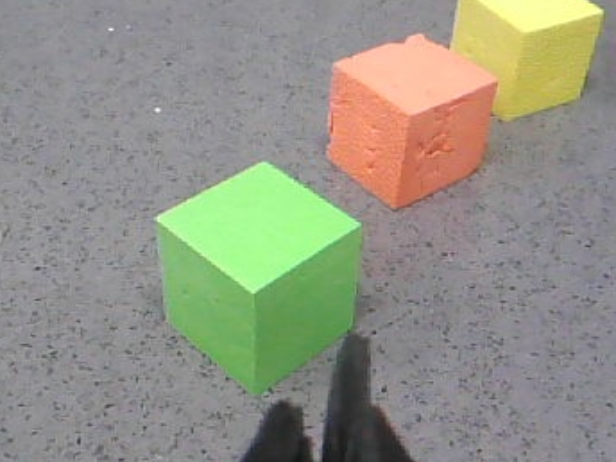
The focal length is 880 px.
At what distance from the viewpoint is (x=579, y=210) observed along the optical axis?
0.466 m

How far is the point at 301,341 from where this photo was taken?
14.47 inches

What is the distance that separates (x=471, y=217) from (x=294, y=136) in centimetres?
11.7

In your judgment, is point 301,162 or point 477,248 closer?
point 477,248

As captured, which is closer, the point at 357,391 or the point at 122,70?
the point at 357,391

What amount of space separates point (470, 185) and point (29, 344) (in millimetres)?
242

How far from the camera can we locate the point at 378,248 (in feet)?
1.438

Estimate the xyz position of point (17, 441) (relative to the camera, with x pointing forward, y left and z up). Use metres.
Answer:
(0.347, 0.114, -0.083)

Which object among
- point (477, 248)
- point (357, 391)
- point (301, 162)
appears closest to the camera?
point (357, 391)

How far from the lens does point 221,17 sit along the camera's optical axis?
24.33 inches

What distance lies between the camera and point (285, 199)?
36.8 cm

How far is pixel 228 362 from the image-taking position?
369 millimetres

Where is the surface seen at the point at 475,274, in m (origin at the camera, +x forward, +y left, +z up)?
(0.426, -0.082, -0.021)

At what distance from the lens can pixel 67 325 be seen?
1.296ft

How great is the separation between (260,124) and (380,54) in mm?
90

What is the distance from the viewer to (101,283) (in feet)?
1.362

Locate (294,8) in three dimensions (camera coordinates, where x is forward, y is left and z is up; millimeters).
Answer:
(631, 9, 157)

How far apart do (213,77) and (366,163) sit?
142 millimetres

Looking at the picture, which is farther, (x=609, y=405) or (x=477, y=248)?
(x=477, y=248)

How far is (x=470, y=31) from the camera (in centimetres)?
53.0

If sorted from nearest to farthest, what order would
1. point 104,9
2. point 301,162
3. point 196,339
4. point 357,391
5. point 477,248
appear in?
point 357,391
point 196,339
point 477,248
point 301,162
point 104,9

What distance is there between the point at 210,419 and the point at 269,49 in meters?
0.302

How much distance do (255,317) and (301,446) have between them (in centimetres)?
22.4
